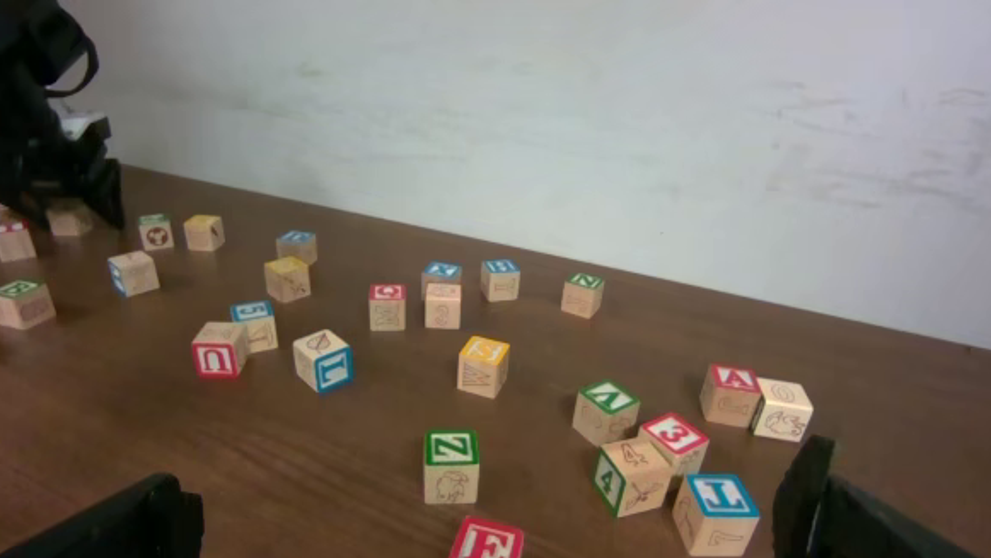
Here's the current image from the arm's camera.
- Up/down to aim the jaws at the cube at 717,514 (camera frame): down
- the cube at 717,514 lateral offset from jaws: 5.2 inches right
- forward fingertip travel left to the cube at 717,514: 5.6 inches
